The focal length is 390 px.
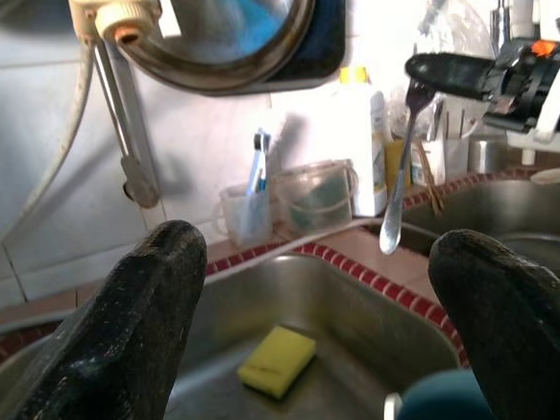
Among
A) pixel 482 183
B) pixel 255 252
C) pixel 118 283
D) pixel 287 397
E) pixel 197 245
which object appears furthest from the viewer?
pixel 482 183

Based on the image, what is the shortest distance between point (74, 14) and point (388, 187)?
0.541 m

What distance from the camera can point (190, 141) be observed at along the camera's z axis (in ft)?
1.794

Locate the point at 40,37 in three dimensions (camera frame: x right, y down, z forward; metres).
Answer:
(-0.269, -0.194, 0.441)

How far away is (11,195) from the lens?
0.460 meters

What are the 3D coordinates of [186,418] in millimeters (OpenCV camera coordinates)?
(-115, 257, 476)

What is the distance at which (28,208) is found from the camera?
451 millimetres

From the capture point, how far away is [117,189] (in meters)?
0.513

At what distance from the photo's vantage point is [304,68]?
559mm

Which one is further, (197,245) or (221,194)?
(221,194)

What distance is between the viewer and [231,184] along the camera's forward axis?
590 mm

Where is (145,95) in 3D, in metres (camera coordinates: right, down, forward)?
(-0.174, -0.148, 0.505)

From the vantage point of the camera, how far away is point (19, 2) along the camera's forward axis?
0.376m

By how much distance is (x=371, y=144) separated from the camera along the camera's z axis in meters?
0.573

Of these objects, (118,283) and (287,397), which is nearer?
(118,283)

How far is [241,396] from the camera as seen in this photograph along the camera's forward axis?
49.9cm

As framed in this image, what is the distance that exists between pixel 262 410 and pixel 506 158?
67.0 centimetres

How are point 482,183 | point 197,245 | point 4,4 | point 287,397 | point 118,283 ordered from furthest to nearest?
point 482,183
point 287,397
point 4,4
point 197,245
point 118,283

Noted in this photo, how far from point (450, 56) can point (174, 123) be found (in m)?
0.363

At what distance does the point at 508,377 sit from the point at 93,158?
1.679 feet

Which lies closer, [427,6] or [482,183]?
[427,6]

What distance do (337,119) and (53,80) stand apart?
37.5 centimetres
